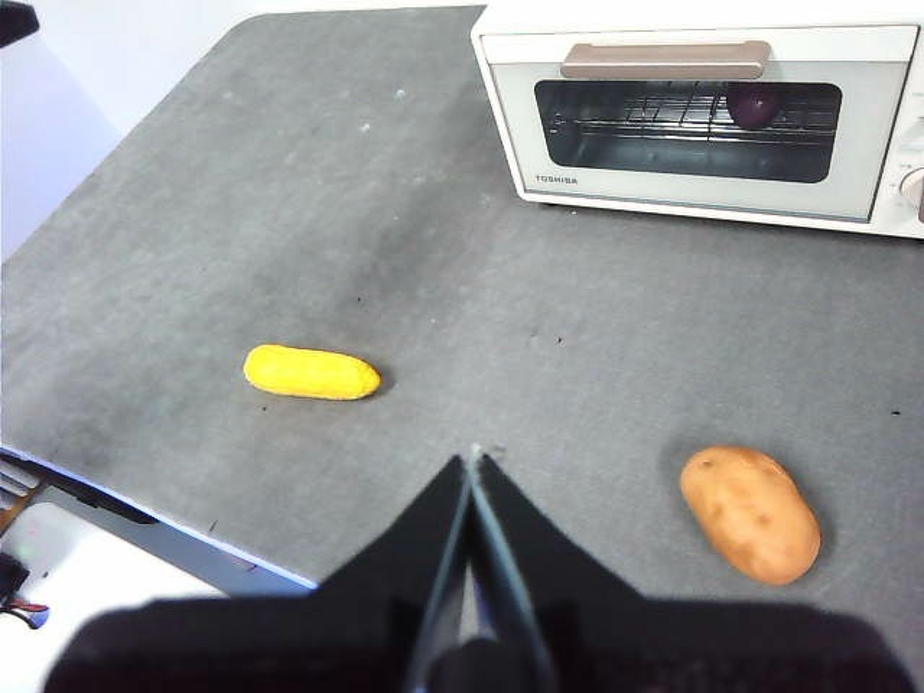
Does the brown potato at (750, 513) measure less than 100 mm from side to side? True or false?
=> true
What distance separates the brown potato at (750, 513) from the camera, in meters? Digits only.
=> 0.382
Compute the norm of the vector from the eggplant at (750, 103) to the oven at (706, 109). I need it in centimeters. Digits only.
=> 3.0
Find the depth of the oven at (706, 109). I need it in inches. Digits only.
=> 18.9
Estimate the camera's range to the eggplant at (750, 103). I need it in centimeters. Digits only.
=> 46.2
